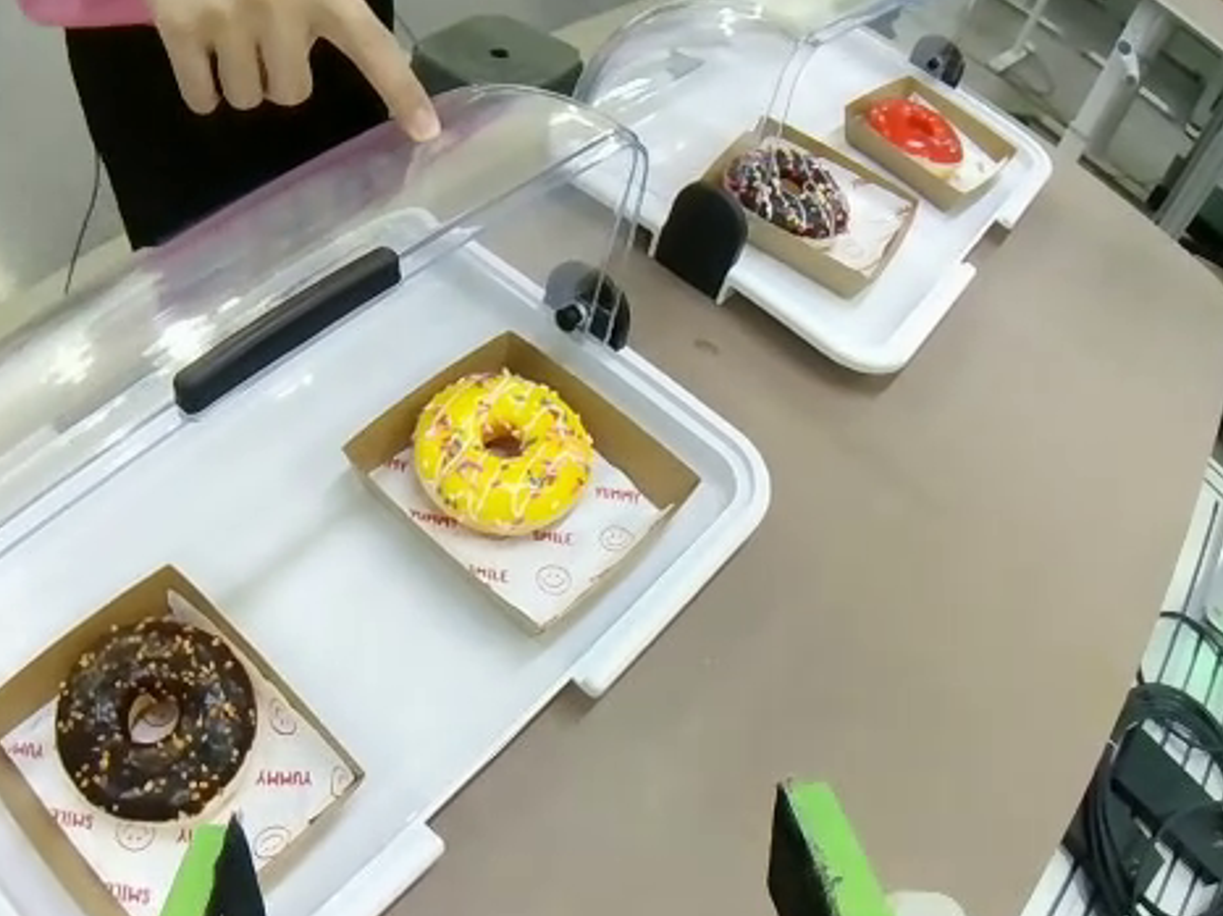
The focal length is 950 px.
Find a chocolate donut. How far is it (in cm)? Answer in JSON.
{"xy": [158, 662], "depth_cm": 40.7}
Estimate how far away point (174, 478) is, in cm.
49.3
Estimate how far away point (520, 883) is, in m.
0.412
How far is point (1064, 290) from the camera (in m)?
0.686
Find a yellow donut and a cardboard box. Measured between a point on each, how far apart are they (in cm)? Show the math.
Yellow donut: at (502, 455), depth ≈ 49.8 cm
Cardboard box: at (660, 481), depth ≈ 50.9 cm
Difference across the image ≈ 8.7 cm
Depth difference = 50.9 - 49.8 = 1.1 cm
Straight-line distance = √(difference across the image² + depth difference²) = √(8.7² + 1.1²) = 8.8 cm
